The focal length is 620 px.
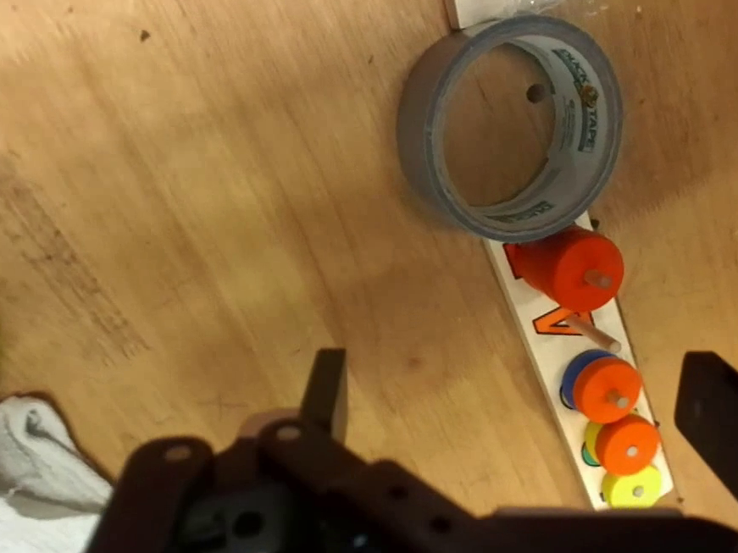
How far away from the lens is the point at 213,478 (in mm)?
109

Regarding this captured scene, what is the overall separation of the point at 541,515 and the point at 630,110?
0.871 feet

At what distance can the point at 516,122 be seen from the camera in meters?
0.297

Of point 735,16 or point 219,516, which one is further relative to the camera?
point 735,16

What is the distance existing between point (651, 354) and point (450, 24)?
0.722ft

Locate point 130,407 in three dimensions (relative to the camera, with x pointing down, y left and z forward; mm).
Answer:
(62, 113, 299)

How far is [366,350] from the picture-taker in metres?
0.316

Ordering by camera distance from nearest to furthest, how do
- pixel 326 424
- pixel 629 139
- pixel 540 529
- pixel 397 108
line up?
1. pixel 540 529
2. pixel 326 424
3. pixel 397 108
4. pixel 629 139

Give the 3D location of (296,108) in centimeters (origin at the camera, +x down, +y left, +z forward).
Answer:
(-7.3, 3.2, 27.5)

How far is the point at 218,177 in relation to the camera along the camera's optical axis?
277 millimetres

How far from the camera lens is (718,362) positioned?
0.142m

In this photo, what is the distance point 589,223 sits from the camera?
30.9 cm

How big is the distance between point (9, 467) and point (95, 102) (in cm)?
16.6

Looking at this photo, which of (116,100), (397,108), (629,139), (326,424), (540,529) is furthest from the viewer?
(629,139)

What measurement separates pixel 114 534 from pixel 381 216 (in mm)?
222

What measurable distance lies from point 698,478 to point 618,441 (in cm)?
11.1

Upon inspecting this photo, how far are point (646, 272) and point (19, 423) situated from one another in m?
0.321

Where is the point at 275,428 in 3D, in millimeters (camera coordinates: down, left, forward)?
(28, 17, 116)

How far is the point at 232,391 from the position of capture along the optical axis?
1.009 feet

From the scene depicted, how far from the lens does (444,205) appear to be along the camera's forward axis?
0.253 m

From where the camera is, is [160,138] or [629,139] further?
[629,139]

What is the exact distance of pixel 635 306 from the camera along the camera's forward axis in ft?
1.131

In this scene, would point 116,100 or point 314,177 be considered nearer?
point 116,100
